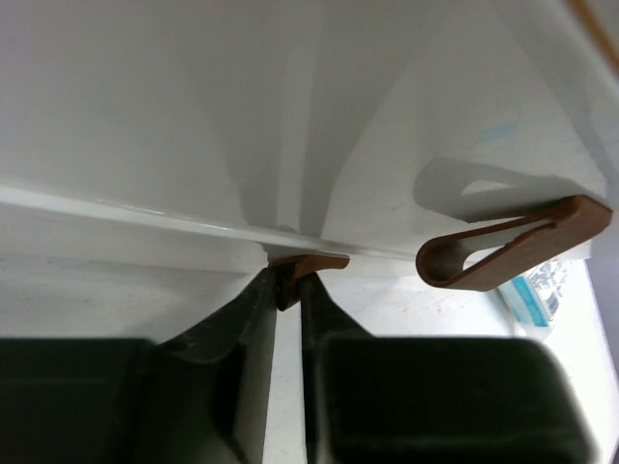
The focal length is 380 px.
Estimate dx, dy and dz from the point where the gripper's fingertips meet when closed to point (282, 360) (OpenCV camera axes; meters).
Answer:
(-0.004, 0.045, 0.038)

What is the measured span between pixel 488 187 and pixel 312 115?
0.155ft

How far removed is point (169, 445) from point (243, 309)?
0.056m

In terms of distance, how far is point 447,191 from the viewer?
0.091m

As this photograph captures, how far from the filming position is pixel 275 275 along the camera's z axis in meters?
0.145

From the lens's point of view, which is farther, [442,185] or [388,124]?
[442,185]

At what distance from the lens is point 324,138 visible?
0.069 metres

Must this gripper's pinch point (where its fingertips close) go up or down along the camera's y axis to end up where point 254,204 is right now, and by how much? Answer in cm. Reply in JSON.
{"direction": "up", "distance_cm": 2.5}

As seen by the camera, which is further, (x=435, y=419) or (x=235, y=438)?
(x=235, y=438)

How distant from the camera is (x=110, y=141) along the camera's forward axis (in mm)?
70

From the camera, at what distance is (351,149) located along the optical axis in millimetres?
73

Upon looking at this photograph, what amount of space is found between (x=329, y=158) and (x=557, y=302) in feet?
1.077

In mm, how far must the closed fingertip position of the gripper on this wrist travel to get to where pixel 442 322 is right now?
174

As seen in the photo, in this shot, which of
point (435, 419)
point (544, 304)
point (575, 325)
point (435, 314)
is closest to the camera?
point (435, 419)

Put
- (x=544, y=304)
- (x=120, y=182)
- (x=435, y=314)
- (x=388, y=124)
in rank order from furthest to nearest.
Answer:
(x=544, y=304) > (x=435, y=314) > (x=120, y=182) > (x=388, y=124)

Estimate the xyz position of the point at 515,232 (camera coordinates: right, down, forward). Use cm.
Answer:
(4.8, -0.1, 8.6)

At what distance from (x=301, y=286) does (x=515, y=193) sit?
0.069 m

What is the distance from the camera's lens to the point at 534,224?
0.081 m

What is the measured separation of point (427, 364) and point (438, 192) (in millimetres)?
67

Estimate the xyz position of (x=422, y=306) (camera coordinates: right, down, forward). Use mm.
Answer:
(84, 50, 265)

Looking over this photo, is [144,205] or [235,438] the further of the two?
[144,205]

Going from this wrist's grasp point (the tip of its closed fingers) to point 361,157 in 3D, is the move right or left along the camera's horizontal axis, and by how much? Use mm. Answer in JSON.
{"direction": "right", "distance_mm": 17}

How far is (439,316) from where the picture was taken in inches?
10.87

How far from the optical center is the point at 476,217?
0.103m

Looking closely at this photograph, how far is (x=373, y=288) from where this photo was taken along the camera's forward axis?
0.237 meters

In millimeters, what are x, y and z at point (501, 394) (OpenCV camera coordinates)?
(16, 13, 31)
